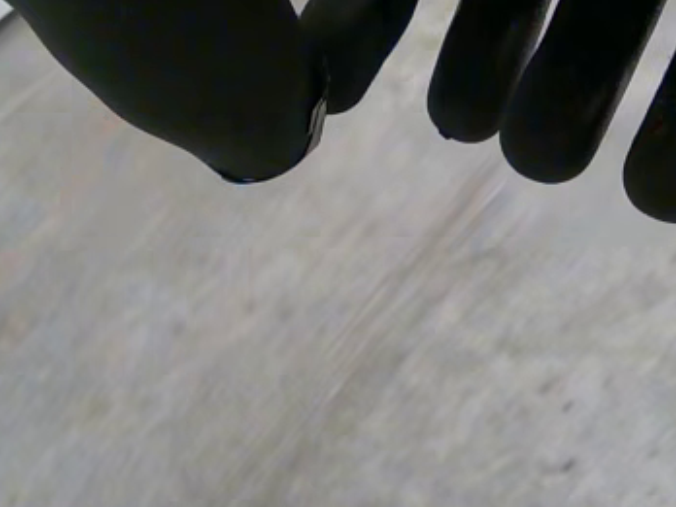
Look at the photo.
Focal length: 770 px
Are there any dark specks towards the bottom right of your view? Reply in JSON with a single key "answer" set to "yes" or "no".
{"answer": "yes"}
Which has more distance from the camera: the spot at x=517, y=179 or the point at x=599, y=478?
the spot at x=517, y=179
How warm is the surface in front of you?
Can't tell from a photo.
Check which of the spot at x=88, y=195 and the spot at x=432, y=294 is farther from the camera.
the spot at x=88, y=195
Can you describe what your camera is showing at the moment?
Several dark, rounded finger-like parts, probably my gripper's, hang down from the top of the view. Behind them is a mottled grey surface with faint streaks and a few dark specks, and it looks rather blurry.
What depth would a depth sensor at the camera report for the spot at x=133, y=270? Roughly is fine.
27 inches
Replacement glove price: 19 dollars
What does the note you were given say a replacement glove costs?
A replacement glove costs 19 dollars.
